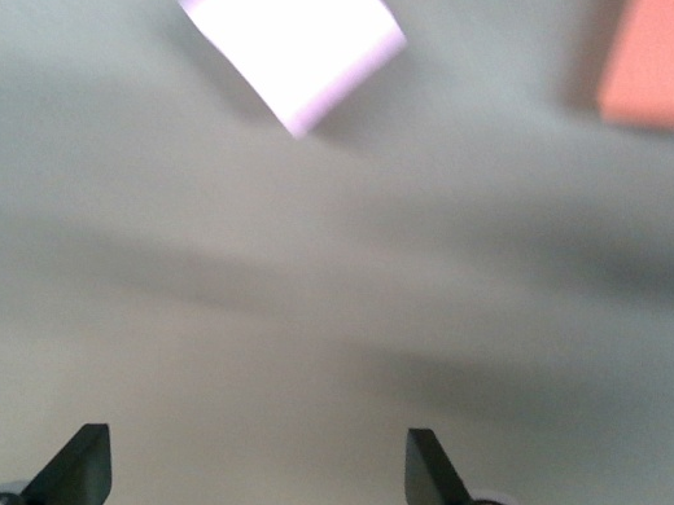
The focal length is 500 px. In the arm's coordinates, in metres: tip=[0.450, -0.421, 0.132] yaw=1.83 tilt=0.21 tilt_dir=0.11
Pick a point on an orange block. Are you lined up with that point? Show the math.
Orange block: at (651, 88)
Where the gripper would land: (279, 300)
Offset right in the picture ≈ 0.167 m
Offset up in the picture ≈ 0.113 m
Picture right, in the arm's axes = (cos(yaw), sin(yaw)) = (cos(1.83), sin(1.83)) = (-0.256, 0.967)
Picture up, in the arm's axes = (-sin(yaw), cos(yaw)) = (-0.967, -0.256)
Move = offset right × picture right + offset up × picture up = 0.167 × (-0.256, 0.967) + 0.113 × (-0.967, -0.256) = (-0.152, 0.133) m
Goal = tip + move = (0.450, -0.421) + (-0.152, 0.133) = (0.298, -0.288) m
Distance to move = √((-0.152)² + 0.133²) = 0.202 m
Lined up (within 0.02 m)? 0.202 ≥ 0.02, so no
